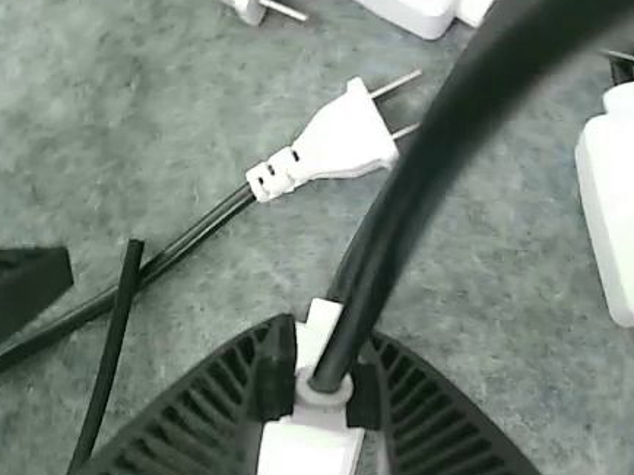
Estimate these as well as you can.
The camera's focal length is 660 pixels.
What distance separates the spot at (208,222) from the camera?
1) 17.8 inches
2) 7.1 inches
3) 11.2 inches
2) 7.1 inches
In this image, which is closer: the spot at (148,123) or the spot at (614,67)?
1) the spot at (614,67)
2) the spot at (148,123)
1) the spot at (614,67)
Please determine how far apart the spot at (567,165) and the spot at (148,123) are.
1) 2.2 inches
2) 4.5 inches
2) 4.5 inches
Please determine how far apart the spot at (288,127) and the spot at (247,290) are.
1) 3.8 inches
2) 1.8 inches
2) 1.8 inches
